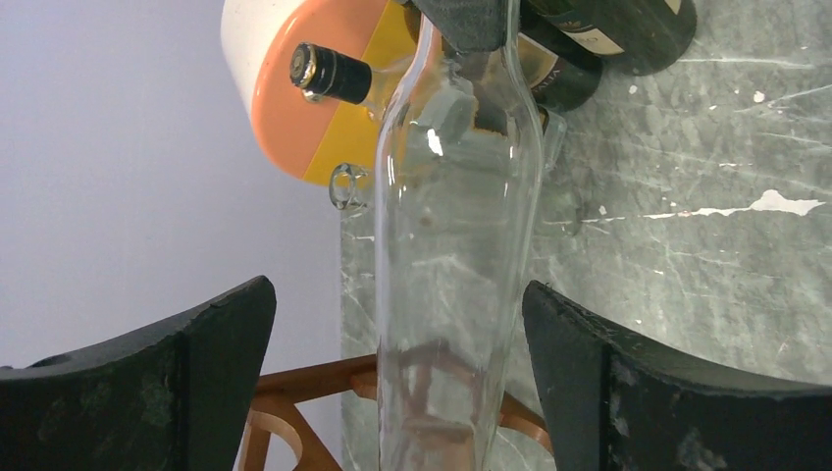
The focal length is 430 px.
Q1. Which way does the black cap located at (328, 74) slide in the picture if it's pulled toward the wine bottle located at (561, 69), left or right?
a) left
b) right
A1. b) right

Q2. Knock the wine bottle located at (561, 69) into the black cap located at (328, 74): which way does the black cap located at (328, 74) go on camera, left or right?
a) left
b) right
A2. a) left

